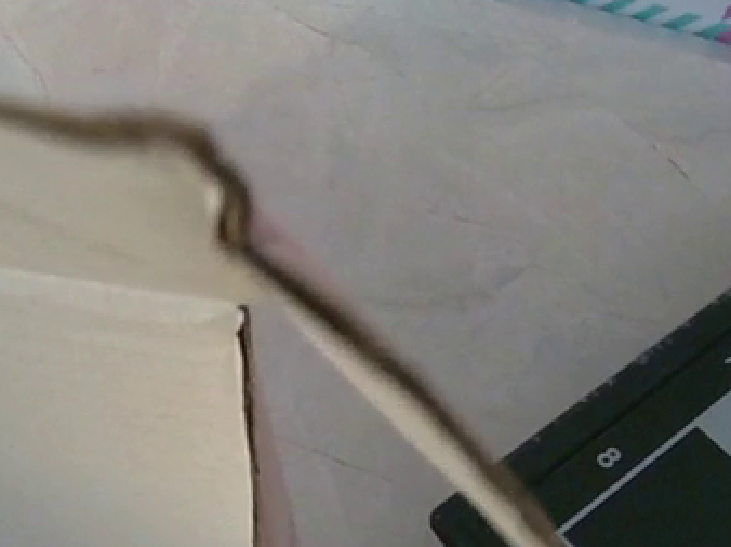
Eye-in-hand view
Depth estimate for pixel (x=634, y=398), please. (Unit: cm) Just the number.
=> 19.0
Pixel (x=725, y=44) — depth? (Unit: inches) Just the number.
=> 13.3
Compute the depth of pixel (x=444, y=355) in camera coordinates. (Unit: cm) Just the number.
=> 24.4
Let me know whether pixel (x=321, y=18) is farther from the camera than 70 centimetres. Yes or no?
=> no
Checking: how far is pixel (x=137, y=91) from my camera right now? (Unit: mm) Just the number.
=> 307
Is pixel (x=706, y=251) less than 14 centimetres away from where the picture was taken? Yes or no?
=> no
